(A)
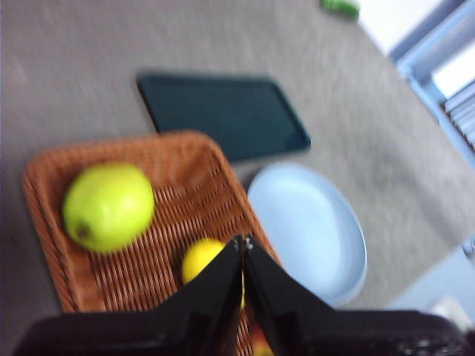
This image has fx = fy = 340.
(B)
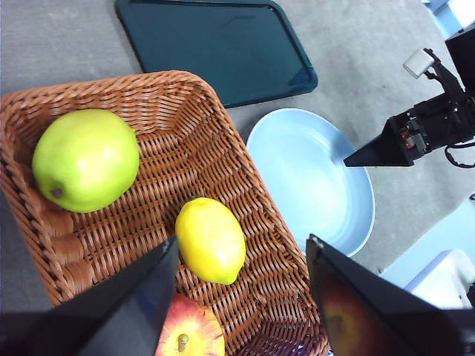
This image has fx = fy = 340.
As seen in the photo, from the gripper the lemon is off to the left.
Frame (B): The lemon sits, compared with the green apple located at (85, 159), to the right in the photo.
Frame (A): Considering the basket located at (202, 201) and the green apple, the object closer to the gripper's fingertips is the green apple.
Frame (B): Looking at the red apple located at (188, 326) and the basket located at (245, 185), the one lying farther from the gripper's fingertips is the basket.
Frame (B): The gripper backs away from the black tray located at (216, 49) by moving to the right.
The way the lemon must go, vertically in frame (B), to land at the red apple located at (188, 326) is down.
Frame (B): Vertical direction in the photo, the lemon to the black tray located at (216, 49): up.
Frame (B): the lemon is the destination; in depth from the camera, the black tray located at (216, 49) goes closer
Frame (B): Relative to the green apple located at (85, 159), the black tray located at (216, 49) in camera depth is farther.
